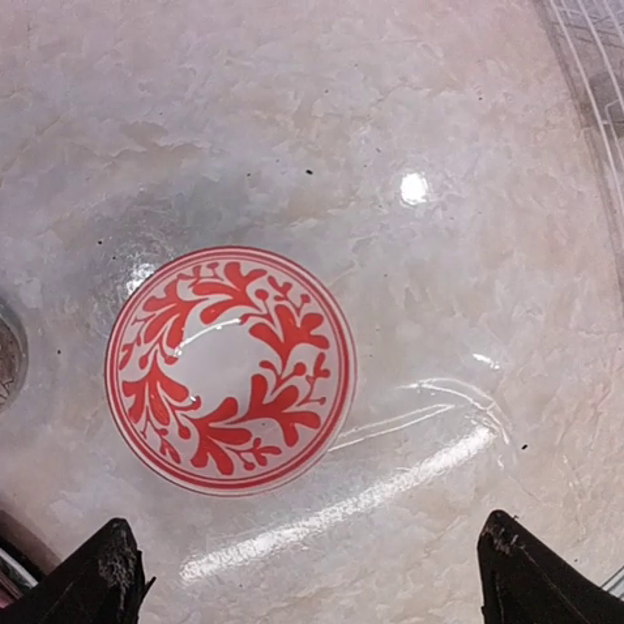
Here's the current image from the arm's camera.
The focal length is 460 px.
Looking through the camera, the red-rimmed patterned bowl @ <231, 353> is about 24.5 centimetres away.
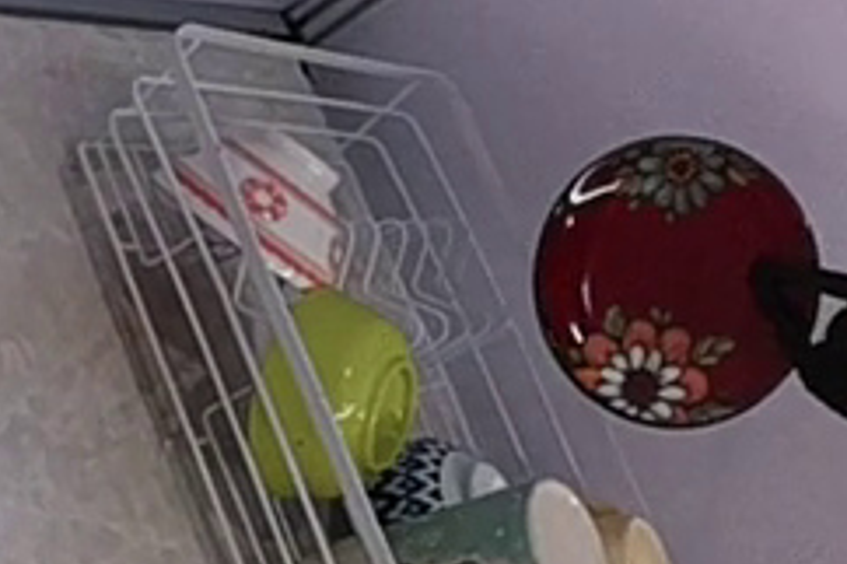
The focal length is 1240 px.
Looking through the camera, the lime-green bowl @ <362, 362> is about 59.5 centimetres away.
